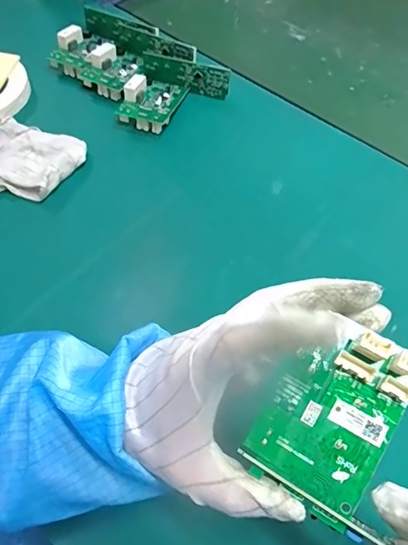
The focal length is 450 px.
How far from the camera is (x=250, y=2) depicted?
0.619 meters

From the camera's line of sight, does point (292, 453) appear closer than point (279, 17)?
Yes

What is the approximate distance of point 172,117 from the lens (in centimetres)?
49.0

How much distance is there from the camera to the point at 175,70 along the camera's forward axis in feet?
1.646

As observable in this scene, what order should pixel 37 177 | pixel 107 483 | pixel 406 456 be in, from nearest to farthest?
pixel 107 483, pixel 406 456, pixel 37 177

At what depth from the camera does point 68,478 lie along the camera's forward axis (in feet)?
0.820

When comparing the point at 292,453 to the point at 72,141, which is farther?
the point at 72,141

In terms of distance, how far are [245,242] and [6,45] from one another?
40.3 cm

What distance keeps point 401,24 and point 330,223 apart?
0.359m

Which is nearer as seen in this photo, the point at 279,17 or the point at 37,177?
the point at 37,177

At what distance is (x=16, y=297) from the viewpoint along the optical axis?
0.383 metres

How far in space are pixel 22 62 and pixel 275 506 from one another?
53.4 centimetres

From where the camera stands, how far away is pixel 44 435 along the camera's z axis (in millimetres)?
248

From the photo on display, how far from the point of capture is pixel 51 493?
0.247m

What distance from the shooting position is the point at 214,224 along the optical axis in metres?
0.430

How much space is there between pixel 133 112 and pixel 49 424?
341mm

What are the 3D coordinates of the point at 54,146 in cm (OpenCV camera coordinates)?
(-14.9, -12.5, 45.1)

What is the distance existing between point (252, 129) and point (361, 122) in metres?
0.126

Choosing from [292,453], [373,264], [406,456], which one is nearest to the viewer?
[292,453]

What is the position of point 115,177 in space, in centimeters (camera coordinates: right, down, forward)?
(-9.0, -9.5, 45.5)

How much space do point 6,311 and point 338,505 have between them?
0.298m

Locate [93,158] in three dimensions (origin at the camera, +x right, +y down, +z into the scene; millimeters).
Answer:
(-115, -118, 468)

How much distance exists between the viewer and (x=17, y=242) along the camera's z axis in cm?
41.0
